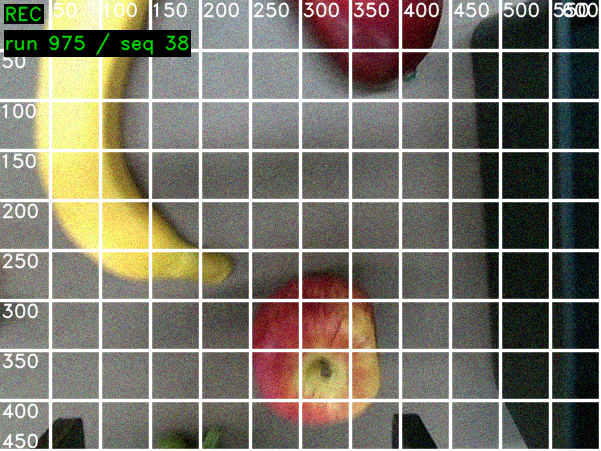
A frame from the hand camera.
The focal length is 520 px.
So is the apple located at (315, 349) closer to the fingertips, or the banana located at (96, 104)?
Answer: The apple
